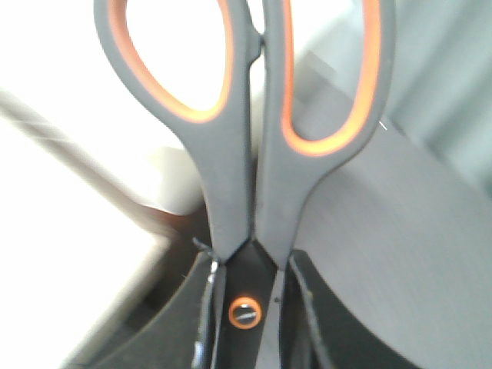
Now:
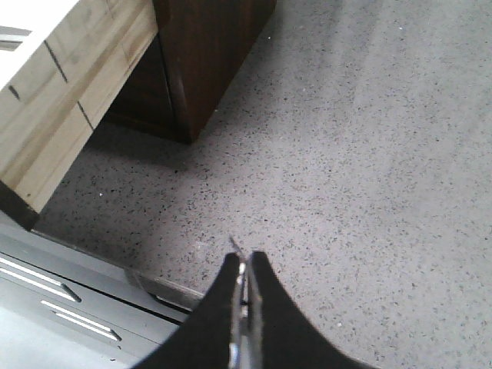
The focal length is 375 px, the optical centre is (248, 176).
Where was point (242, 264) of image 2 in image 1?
on the gripper
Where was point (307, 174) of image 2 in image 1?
out of view
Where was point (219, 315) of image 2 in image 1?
on the gripper
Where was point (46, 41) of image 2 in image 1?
out of view
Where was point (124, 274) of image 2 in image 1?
out of view
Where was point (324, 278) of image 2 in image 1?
out of view
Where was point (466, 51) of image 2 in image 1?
[411, 297]
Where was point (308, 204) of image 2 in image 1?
out of view
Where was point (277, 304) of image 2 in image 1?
on the gripper
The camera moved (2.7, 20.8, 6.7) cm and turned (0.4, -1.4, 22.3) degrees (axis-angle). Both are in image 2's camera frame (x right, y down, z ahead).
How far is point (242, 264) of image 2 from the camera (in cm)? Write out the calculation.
Same point in image 1: it moves with the camera, so can't triangulate
Estimated depth ≈ 10.6 cm
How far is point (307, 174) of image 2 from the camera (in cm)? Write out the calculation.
Same point in image 1: out of view, so can't triangulate
Estimated depth ≈ 32.6 cm
